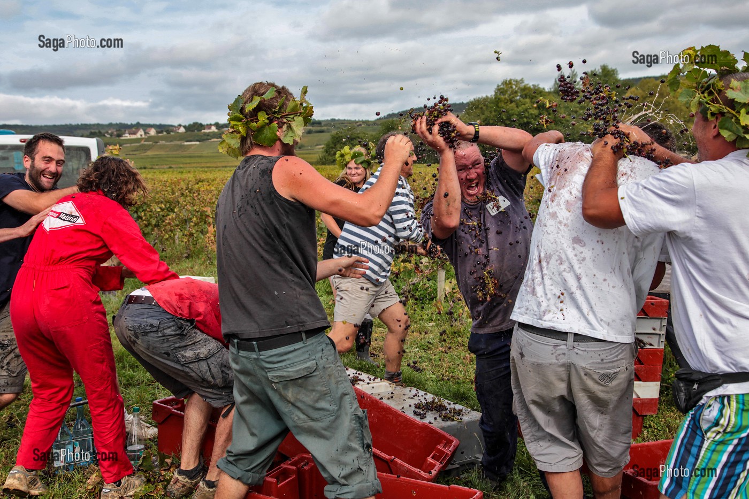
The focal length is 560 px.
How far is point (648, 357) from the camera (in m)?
4.242
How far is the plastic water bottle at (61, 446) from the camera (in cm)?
380.3
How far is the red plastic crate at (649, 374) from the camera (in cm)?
424.2
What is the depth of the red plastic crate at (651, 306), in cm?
409.8
